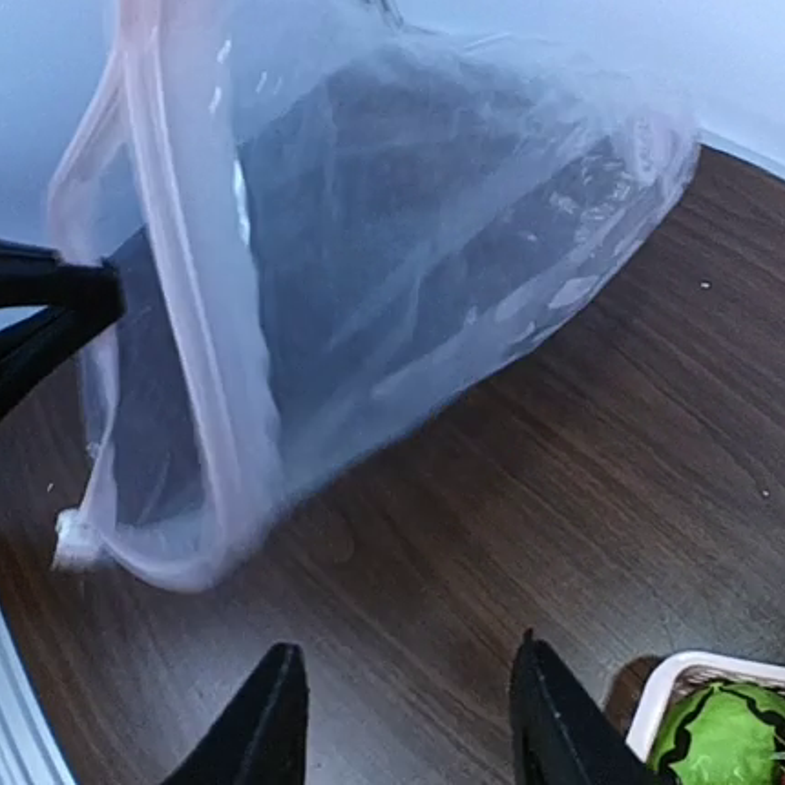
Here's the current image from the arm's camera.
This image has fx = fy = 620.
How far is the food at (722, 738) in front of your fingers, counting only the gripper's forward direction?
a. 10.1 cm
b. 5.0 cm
b. 5.0 cm
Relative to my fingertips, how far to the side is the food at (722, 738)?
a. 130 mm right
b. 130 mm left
a. 130 mm right
